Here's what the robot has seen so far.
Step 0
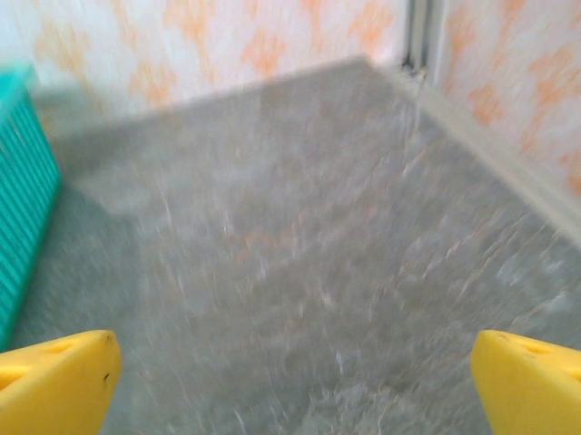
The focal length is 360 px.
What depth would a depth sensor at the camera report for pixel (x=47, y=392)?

69 millimetres

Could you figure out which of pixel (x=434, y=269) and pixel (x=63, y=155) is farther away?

pixel (x=63, y=155)

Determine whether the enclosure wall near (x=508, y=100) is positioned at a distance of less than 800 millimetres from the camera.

yes

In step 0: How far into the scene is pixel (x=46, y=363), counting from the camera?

72 millimetres

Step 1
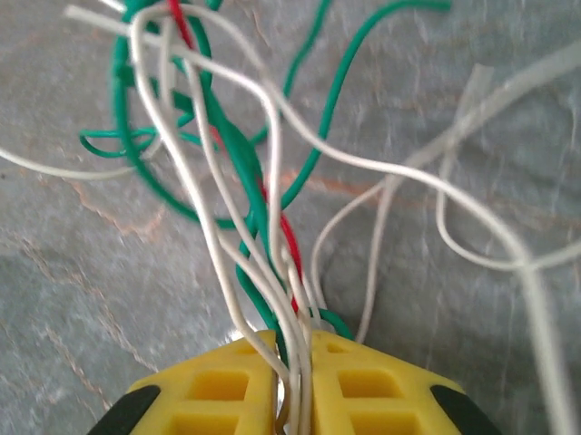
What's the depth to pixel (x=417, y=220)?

102 millimetres

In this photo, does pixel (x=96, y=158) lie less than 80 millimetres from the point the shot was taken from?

no

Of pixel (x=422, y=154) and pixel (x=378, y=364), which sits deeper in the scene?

pixel (x=422, y=154)

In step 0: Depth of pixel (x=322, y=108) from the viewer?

397 millimetres

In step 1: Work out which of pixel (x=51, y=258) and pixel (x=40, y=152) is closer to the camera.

pixel (x=51, y=258)

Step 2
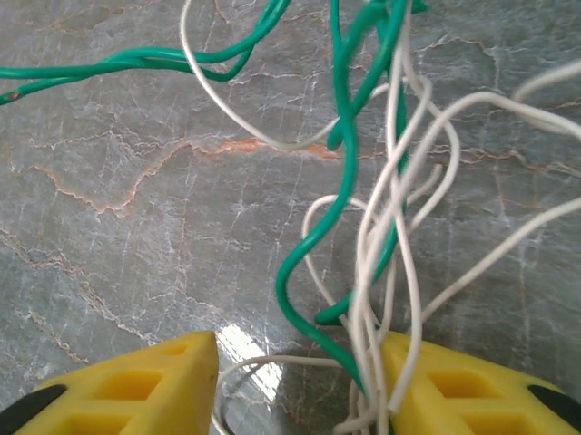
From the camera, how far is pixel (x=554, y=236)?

86 millimetres

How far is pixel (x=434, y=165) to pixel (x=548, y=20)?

51 millimetres

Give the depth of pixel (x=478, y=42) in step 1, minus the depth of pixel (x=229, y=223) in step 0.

-184 millimetres

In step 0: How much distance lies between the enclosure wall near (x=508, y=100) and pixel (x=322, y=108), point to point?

195 millimetres

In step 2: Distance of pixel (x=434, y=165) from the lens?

103 millimetres

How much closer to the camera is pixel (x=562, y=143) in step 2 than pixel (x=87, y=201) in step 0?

251 millimetres

